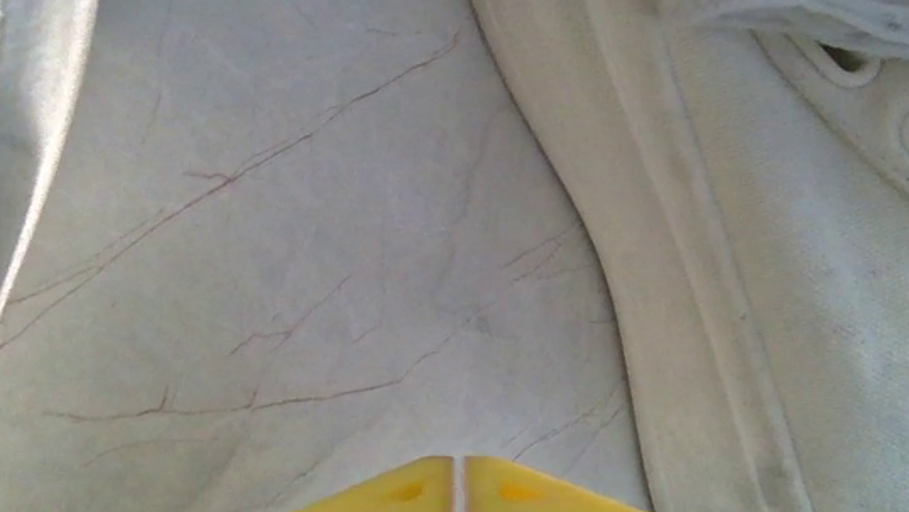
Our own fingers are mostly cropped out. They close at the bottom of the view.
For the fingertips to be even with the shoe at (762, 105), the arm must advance 5.8 centimetres.
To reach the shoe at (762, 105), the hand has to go right.
